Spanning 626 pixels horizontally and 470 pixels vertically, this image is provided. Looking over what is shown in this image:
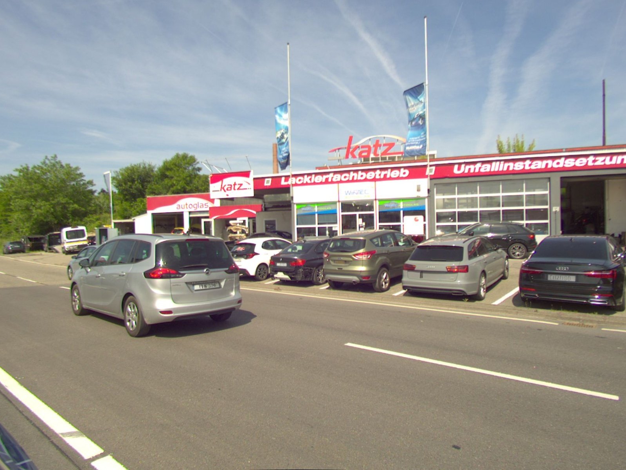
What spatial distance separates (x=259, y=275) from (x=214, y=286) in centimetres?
78

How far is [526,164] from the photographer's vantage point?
1924cm

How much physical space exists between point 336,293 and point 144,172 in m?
45.8

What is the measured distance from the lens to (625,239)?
73.3 ft

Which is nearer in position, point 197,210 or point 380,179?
point 380,179

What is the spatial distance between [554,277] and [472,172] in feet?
42.5

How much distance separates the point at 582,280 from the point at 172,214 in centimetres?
3483

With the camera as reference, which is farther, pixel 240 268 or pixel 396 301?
pixel 396 301

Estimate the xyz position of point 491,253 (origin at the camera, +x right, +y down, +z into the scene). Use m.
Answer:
(4.80, 0.48, 10.61)

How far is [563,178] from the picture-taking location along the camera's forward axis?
19.1 m

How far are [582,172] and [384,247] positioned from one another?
1313 centimetres

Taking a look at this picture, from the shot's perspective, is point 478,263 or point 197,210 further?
point 197,210

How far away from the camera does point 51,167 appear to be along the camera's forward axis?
5239 cm

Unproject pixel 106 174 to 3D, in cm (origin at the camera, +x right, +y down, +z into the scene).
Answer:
(-2115, -604, 3926)

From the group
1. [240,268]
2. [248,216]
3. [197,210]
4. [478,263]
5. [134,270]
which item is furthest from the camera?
[197,210]

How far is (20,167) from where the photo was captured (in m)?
49.7

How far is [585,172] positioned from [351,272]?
47.9 feet

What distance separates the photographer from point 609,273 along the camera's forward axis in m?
7.45

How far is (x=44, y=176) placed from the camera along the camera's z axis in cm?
5123

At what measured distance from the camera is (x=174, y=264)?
5431mm

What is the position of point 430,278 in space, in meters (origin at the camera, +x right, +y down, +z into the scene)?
(2.77, 0.99, 9.30)

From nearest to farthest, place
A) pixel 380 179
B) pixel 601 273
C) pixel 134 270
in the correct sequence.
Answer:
pixel 134 270, pixel 601 273, pixel 380 179

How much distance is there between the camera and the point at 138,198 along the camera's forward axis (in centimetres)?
4942
